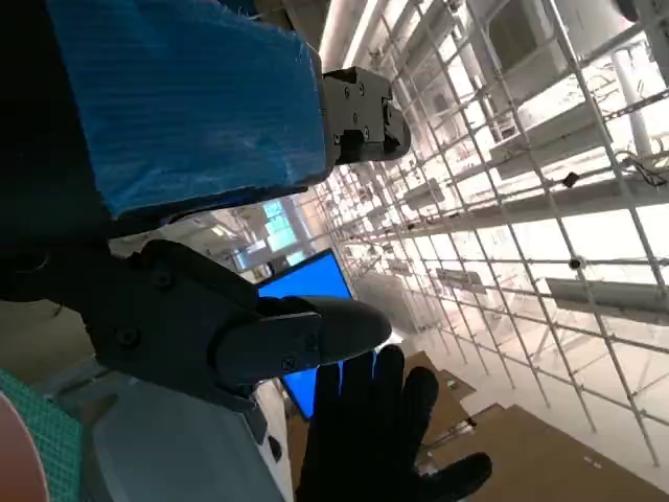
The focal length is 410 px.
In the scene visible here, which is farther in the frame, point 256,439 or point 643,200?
point 643,200

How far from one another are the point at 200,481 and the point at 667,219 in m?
2.752

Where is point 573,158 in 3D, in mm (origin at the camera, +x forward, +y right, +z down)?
(2760, 1631, -647)

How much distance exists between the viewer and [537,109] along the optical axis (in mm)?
2888

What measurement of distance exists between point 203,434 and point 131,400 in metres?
0.203

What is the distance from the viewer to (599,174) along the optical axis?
2622 mm

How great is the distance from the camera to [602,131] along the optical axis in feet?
8.097

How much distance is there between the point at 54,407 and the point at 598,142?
2.985 meters

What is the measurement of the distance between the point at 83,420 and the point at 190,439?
275 millimetres

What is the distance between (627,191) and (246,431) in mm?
2586

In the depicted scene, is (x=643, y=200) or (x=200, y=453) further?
(x=643, y=200)

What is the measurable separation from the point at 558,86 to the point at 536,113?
0.880ft

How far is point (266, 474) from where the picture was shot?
41.08 inches

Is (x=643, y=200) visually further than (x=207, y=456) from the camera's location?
Yes

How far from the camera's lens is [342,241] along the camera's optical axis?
5.767 meters

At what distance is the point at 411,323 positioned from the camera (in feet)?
19.006

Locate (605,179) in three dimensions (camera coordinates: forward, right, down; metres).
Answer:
(2.599, 1.745, -0.476)

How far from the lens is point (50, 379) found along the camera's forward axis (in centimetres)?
108.7

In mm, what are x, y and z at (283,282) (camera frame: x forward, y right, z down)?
(1331, -160, 94)

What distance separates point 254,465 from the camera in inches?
41.04

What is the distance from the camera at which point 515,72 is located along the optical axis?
9.630 ft
